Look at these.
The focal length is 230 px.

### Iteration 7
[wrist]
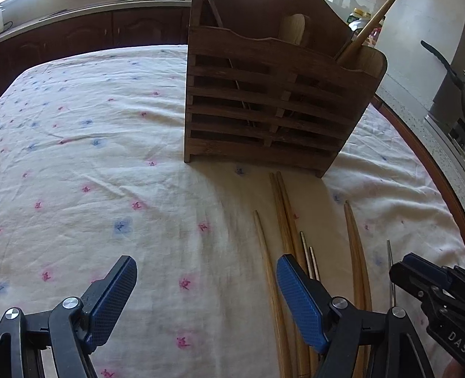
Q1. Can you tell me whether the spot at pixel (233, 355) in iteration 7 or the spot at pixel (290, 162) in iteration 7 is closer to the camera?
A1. the spot at pixel (233, 355) in iteration 7

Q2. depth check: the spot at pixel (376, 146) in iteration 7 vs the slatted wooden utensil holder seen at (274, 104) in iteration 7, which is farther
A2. the spot at pixel (376, 146) in iteration 7


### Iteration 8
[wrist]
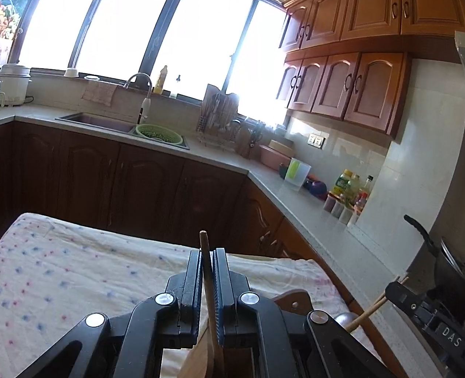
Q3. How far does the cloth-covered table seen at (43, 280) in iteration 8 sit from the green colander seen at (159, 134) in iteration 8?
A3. about 1171mm


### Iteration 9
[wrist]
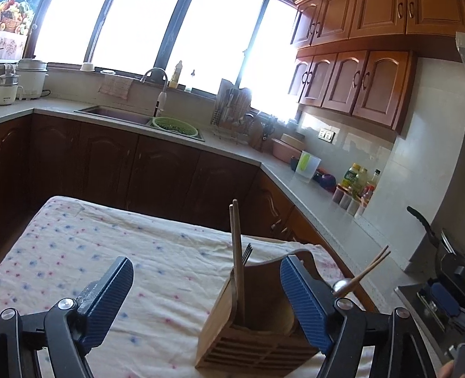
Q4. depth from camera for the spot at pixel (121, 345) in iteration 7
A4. about 94mm


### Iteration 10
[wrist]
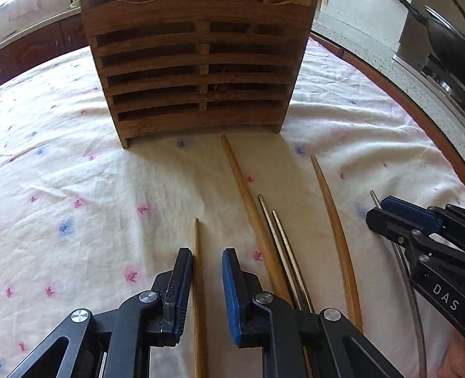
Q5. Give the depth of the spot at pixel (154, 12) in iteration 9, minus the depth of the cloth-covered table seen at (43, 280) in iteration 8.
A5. 1159mm

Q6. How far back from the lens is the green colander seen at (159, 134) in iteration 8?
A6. about 1294mm

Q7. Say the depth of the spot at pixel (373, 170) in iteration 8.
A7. about 1082mm

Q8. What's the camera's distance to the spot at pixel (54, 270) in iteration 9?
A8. about 257mm

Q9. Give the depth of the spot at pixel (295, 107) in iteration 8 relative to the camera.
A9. about 1459mm

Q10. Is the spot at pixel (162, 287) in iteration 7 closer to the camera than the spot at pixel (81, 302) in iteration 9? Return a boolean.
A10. false

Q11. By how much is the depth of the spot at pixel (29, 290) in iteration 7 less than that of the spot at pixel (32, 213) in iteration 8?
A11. 247mm

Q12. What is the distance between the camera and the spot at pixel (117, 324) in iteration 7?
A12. about 101mm

